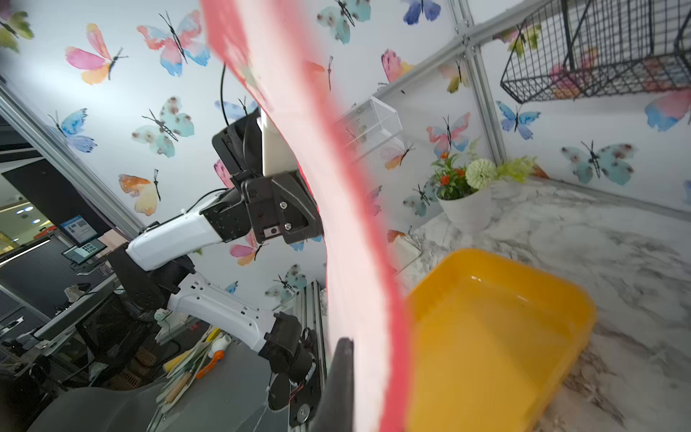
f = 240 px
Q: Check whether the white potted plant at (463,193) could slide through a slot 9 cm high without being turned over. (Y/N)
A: N
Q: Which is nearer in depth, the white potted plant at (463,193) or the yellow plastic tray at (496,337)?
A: The yellow plastic tray
